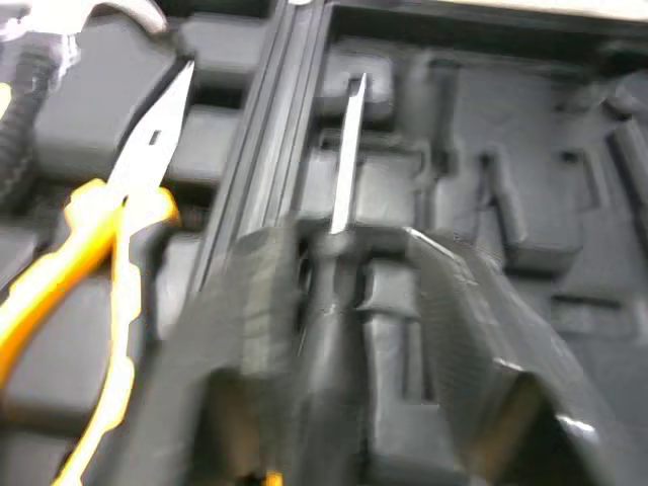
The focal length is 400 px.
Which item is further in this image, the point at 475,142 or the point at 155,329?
the point at 475,142

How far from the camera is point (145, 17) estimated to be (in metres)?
0.174

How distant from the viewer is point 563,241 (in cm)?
13.4

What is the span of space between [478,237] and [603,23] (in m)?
0.127

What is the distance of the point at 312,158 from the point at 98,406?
0.333ft

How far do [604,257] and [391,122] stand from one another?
0.311 feet

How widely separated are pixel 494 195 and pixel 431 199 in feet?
0.081

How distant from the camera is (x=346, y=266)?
0.318 feet

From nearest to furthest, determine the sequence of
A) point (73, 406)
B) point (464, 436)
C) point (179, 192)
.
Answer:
1. point (464, 436)
2. point (73, 406)
3. point (179, 192)

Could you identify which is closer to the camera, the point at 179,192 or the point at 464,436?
the point at 464,436

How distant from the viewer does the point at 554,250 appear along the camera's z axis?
0.133 m

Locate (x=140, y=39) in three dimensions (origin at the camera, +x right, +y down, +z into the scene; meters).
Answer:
(-0.079, -0.087, 0.170)

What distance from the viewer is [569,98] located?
0.568 feet

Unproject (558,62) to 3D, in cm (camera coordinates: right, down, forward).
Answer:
(11.0, -8.4, 18.5)

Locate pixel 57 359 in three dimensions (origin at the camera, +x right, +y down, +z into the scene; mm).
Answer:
(-74, 33, 109)

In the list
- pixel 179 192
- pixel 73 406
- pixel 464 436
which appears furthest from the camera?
pixel 179 192

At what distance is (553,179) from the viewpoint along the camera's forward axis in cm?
14.8

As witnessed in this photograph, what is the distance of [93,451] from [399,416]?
2.99 inches

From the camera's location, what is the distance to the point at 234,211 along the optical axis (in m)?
0.130

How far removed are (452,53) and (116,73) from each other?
14.8 centimetres

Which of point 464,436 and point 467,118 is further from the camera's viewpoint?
point 467,118

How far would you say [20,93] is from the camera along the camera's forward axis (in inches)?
6.10

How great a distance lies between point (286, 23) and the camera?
0.173m
